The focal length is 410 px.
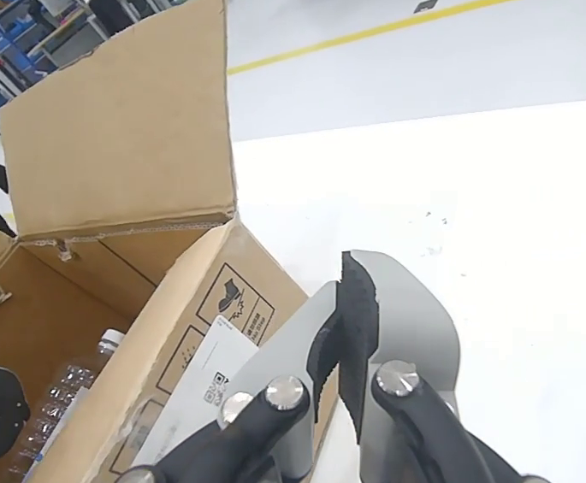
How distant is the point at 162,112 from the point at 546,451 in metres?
0.296

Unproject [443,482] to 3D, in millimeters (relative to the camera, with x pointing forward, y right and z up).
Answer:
(61, 24, -40)

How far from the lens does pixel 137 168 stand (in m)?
0.277

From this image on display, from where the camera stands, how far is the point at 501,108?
4.493 ft

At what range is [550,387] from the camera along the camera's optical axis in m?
0.225

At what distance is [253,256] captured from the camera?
8.67 inches

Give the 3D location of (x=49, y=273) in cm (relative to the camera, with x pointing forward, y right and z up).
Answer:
(39.3, -22.0, -3.0)

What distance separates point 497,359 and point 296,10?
358.8 centimetres

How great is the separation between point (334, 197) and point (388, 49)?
6.345ft

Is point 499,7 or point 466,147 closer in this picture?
point 466,147

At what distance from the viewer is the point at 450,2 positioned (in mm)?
2109

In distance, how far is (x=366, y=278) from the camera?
0.104 metres

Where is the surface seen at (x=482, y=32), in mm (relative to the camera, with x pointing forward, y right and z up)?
(1760, 817, 927)

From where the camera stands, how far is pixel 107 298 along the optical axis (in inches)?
16.09

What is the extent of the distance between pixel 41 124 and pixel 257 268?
24.5 cm

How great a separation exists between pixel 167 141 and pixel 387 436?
0.223 m

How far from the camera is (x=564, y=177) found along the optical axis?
321mm

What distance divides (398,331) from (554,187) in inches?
12.14

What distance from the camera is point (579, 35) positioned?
4.626 feet

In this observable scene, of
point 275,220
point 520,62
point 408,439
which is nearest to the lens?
point 408,439

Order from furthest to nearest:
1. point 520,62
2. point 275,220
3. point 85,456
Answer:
point 520,62
point 275,220
point 85,456

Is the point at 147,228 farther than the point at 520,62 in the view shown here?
No

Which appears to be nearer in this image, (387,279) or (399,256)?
(387,279)
